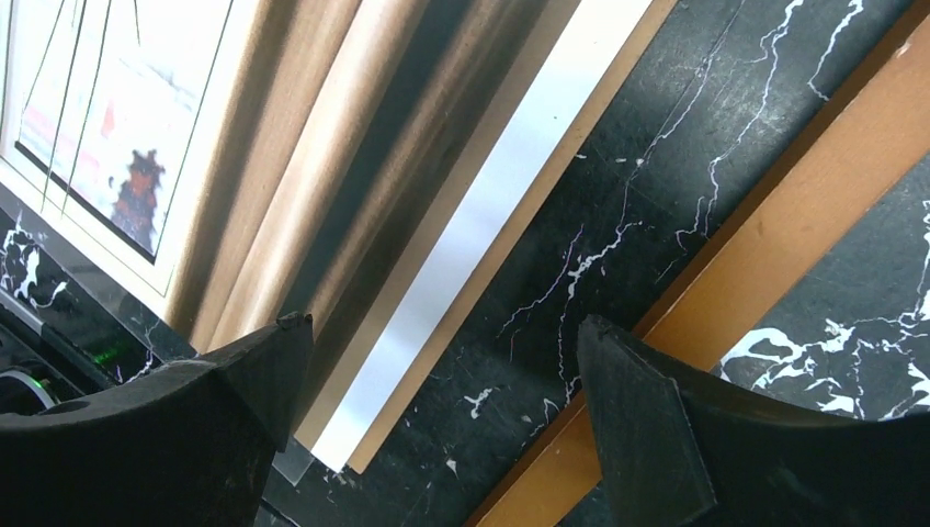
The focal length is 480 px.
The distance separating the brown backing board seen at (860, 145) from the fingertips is 11.8 cm.
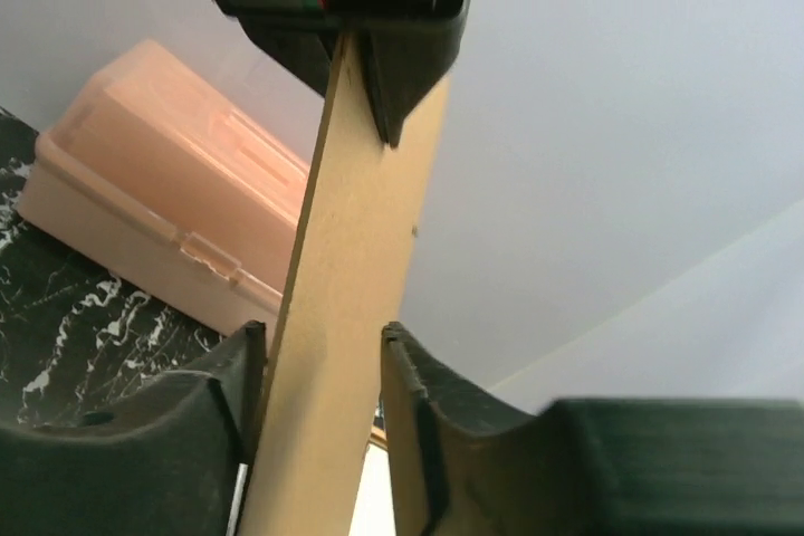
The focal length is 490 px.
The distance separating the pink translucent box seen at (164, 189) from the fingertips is 43.9 cm.
